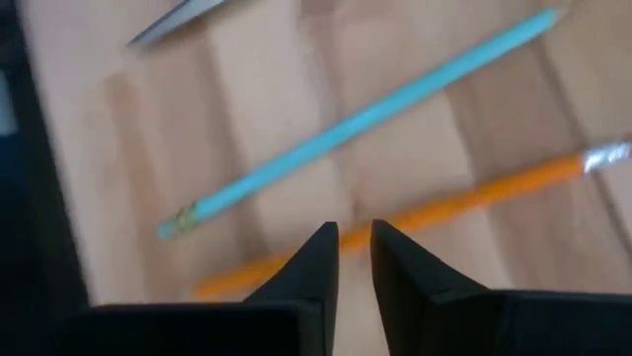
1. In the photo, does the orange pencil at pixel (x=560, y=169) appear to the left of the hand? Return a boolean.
false
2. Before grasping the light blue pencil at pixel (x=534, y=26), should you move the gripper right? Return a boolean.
true
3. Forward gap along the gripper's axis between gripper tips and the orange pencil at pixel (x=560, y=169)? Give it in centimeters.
1.4cm
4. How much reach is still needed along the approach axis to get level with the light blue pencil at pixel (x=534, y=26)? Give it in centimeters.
3.4cm
